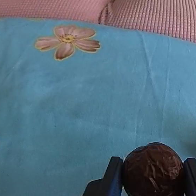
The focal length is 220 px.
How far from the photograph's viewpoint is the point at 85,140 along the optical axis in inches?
7.34

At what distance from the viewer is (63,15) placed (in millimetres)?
389

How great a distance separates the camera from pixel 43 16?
1.266 feet

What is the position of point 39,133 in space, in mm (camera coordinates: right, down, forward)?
(-55, 31, 190)

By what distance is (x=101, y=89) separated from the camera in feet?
0.74

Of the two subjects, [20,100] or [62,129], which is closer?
[62,129]

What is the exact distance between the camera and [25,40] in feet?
0.93

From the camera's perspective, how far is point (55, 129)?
194mm

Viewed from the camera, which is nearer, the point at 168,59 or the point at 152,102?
the point at 152,102

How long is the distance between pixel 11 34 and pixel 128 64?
0.590 feet

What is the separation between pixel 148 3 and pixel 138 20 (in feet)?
0.22

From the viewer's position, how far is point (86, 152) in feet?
0.58

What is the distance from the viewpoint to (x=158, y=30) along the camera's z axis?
0.35 m

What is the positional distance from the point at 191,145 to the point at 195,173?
0.10 metres

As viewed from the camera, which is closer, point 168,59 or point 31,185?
point 31,185

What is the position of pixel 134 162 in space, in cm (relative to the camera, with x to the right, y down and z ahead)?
(1.8, 3.3, 10.5)

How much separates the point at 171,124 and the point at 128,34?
15.6 cm

